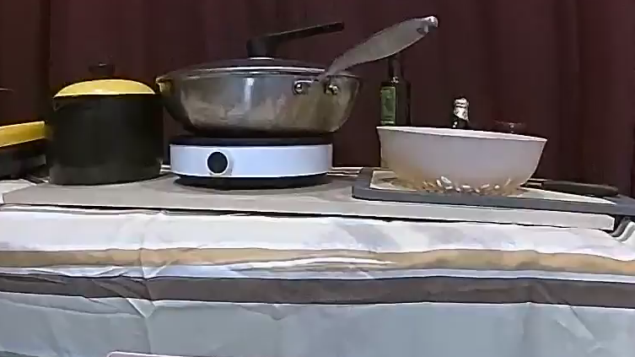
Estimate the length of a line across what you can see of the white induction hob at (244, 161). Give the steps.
True size ≈ 23.9 cm
Edge pixels: (169, 161), (331, 163)
Size in the image = √((331 - 169)² + (163 - 161)²) = 162 px
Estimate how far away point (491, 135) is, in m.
0.591
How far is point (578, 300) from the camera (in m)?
0.533
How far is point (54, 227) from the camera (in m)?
0.643
